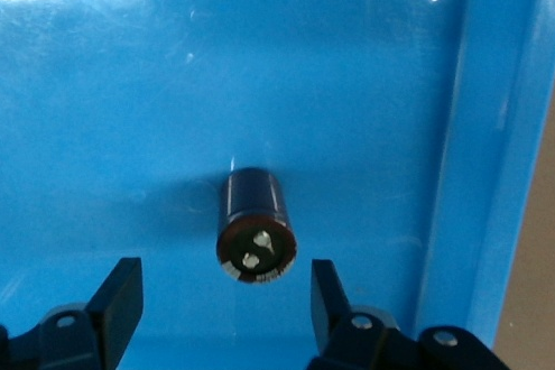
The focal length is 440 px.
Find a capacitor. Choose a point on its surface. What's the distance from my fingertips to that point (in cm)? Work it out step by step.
Where the fingertips would meet: at (225, 294), depth ≈ 16.4 cm
Capacitor: at (256, 227), depth ≈ 15.5 cm
Forward = object depth − fingertip depth = 15.5 − 16.4 = -0.9 cm
Right of the fingertips ≈ 1.2 cm
Down from the fingertips ≈ -2.8 cm
Total distance = √(forward² + right² + down²) = √((-0.9)² + 1.2² + (-2.8)²) = 3.2 cm
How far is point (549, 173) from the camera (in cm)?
20.9
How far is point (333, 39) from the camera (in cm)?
18.4
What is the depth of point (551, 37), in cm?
15.9
